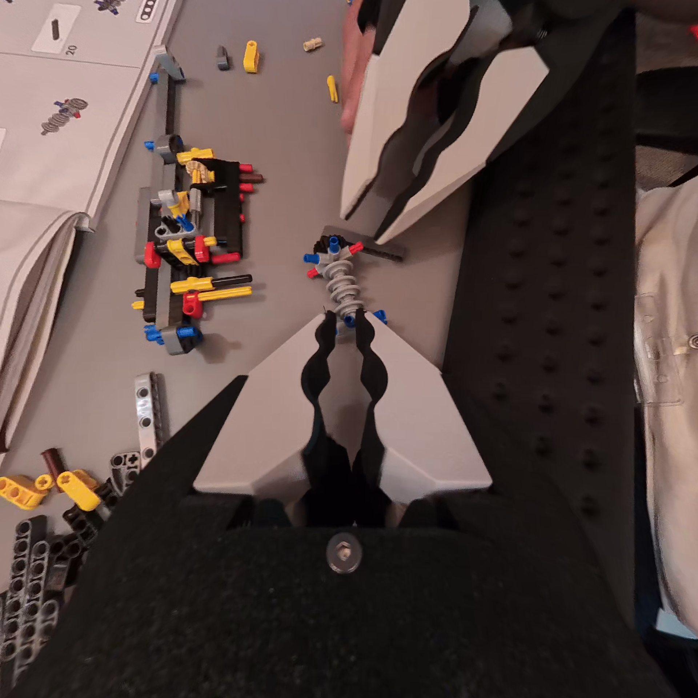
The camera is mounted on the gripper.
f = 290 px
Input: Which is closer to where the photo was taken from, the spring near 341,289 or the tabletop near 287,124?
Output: spring
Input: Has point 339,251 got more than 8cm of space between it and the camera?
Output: Yes.
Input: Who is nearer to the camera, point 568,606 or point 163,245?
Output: point 568,606
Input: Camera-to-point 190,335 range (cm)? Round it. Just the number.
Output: 15
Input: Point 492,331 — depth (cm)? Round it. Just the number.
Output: 16
